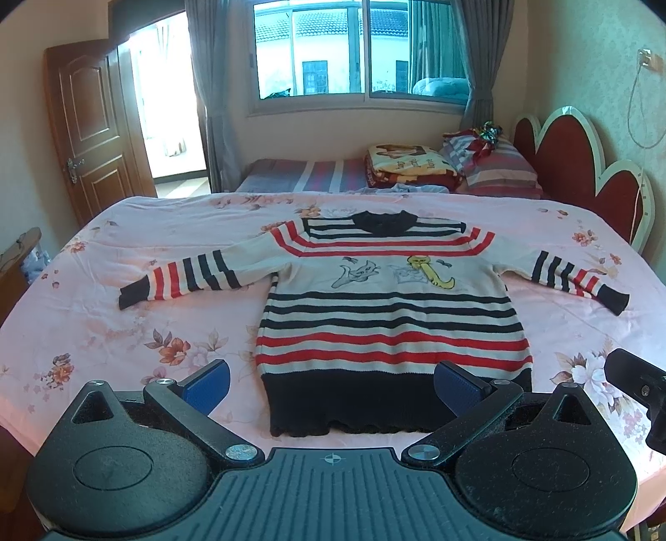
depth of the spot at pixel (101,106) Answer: The spot at pixel (101,106) has a depth from the camera of 1.62 metres.
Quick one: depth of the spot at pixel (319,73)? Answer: From the viewpoint of this photo, the spot at pixel (319,73) is 1.97 metres away.
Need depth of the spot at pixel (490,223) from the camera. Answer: Measured from the camera, the spot at pixel (490,223) is 0.75 metres away.
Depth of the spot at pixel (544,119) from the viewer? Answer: The distance from the camera to the spot at pixel (544,119) is 1.57 metres.
